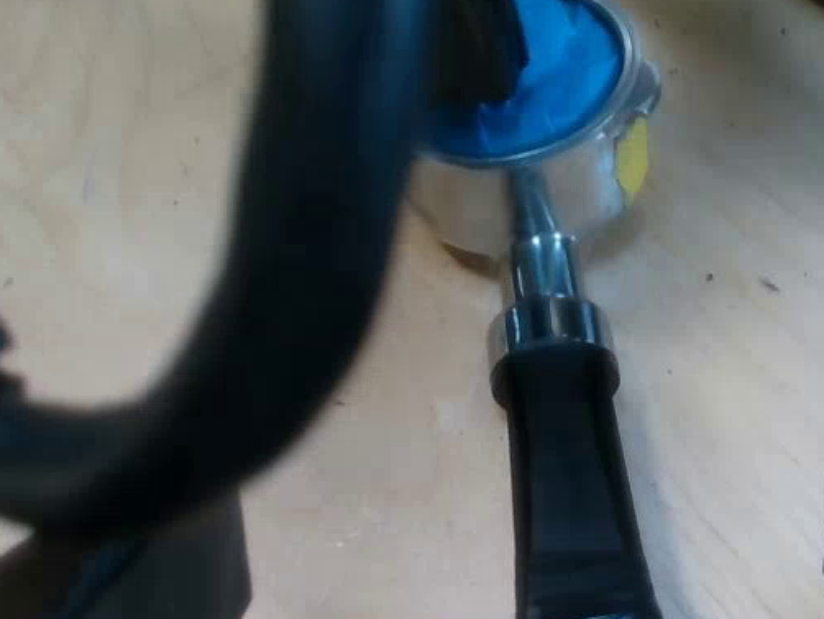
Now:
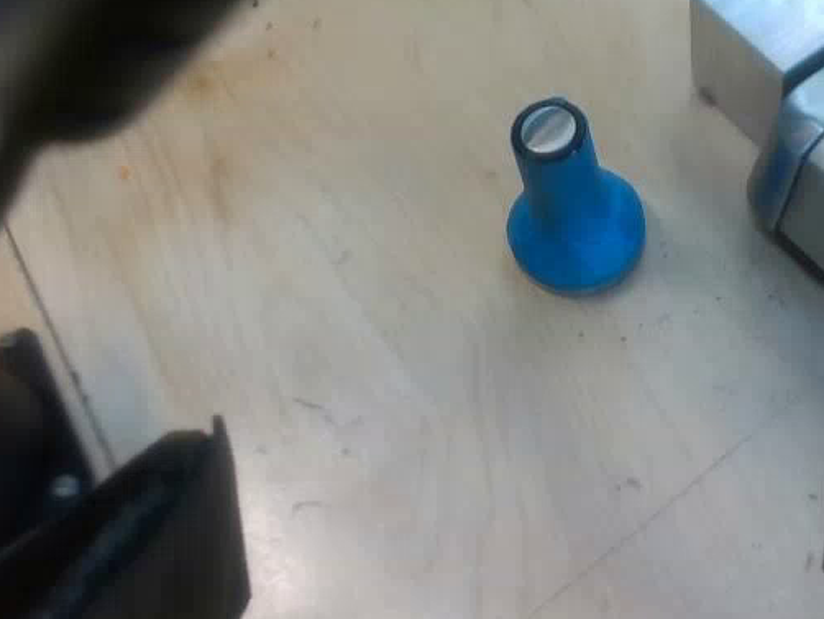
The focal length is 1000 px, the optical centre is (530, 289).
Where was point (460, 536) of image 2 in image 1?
[72, 54]
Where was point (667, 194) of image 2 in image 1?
out of view
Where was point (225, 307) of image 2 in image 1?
out of view
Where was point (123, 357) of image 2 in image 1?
out of view
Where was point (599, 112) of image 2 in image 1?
out of view
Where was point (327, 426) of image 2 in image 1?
out of view
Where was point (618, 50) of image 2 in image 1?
out of view
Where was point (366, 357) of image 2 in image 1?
out of view
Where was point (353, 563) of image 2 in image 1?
out of view
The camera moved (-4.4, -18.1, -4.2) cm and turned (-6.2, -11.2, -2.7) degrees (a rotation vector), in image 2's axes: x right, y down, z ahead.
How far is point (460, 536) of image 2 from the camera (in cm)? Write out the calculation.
In image 1: (72, 54)
Lens distortion: small
Corrected for the turn = (72, 54) rotated by (6.2, 11.2, 2.7) degrees = (295, -61)
Disparity in y = -61 − 536 = -597 px
Pixels from centre = -61 − 289 = -350 px
Depth = (focal length × move down − pixels from centre × move ahead) / disparity = (1000 × (-18.1) − (-350) × (-4.2)) / (-597) = (-18100 − 1470) / (-597) = -19570 / (-597) = 32.8 cm
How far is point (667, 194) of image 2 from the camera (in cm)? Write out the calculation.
In image 1: out of view, so can't triangulate
Depth ≈ 37.5 cm
